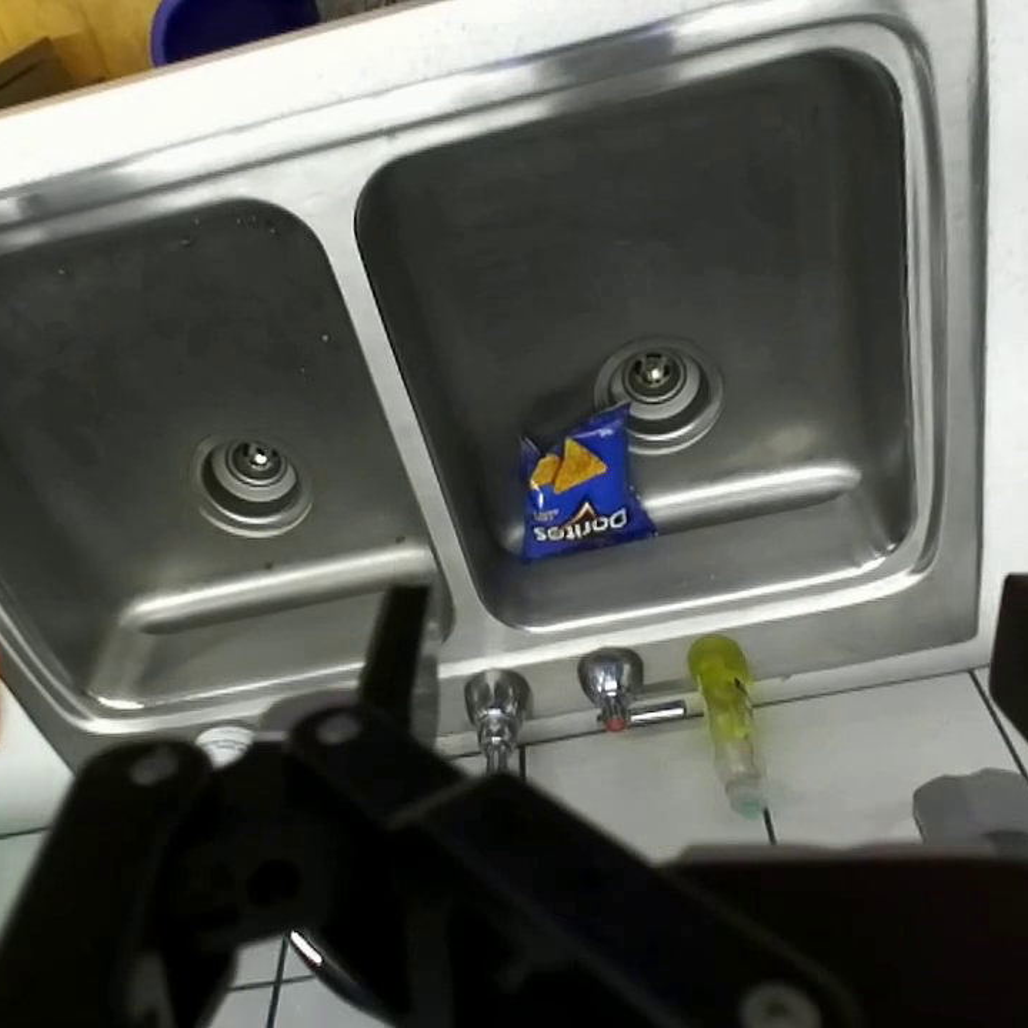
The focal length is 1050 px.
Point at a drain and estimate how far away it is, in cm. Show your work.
Position in the image: (658, 376)
Opposite edges: (630, 415), (705, 360)
Apparent size = √((705 - 630)² + (415 - 360)²) = 93 px
Real size ≈ 7.6 cm
Depth = focal length × real size / apparent size = 1050 × 7.6 / 93 = 85.8 cm
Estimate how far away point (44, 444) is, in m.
0.89
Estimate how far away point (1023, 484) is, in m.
0.79
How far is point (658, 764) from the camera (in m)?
0.90
